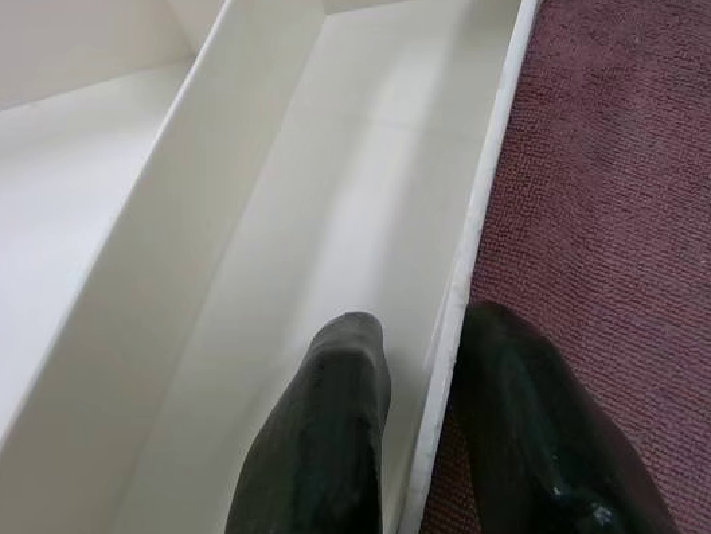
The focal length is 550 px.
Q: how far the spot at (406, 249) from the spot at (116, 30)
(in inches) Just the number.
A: 4.9
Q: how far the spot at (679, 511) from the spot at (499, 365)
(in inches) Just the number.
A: 2.1
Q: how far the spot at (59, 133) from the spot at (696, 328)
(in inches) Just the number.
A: 7.7
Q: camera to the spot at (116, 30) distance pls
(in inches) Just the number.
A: 7.1
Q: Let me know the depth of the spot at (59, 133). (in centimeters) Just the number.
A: 18.8
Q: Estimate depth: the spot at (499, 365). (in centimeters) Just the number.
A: 7.3
